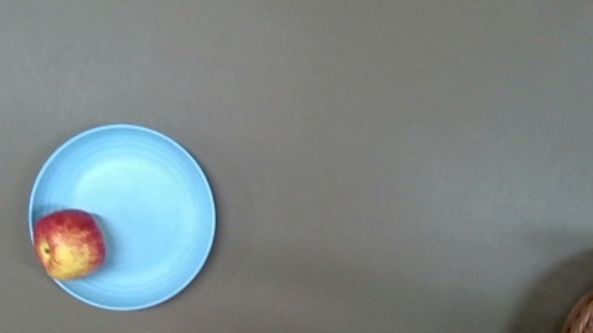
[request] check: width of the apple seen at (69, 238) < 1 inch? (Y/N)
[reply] N
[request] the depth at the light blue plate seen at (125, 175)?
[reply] 24.4 inches
